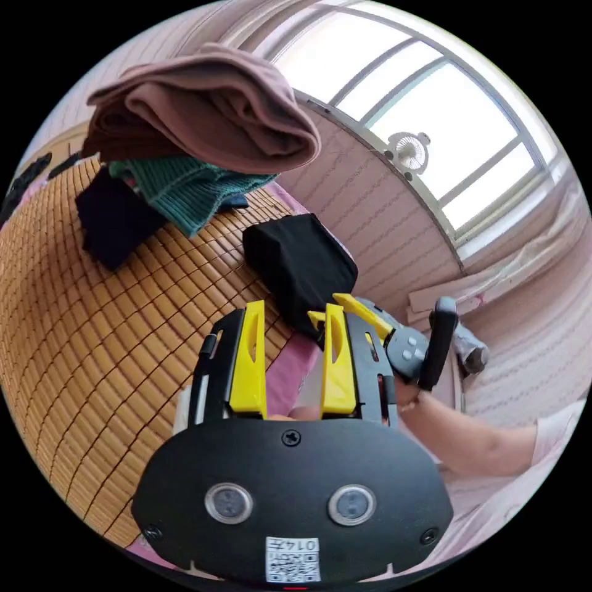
[request] Find the real distance, not the image one, between the point at (230, 427) and the point at (328, 246). Answer in mm. Reply in plain English.
[reply] The straight-line distance between the point at (230, 427) and the point at (328, 246) is 539 mm.
[request] Pick the farther one: the point at (328, 246) or the point at (327, 295). Reply in plain English.
[reply] In this photo, of the point at (328, 246) and the point at (327, 295), the more distant one is the point at (328, 246).
[request] How far is the point at (211, 196) from me, looking through this camera (mm)? Reply in plain English.
[reply] Seen from the camera, the point at (211, 196) lies at a depth of 241 mm.
[request] What's the depth of the point at (171, 216) in this frame (mm)? Reply in plain English.
[reply] From the lens, the point at (171, 216) is about 214 mm away.
[request] How far is the point at (322, 293) from where the picture was taken (mm)? Reply in plain English.
[reply] The point at (322, 293) has a depth from the camera of 412 mm.
[request] Give an estimate of the distance between the point at (327, 295) and the point at (194, 194). Answer in mm. Reply in plain English.
[reply] In the real scene, the point at (327, 295) and the point at (194, 194) are separated by 357 mm, point to point.
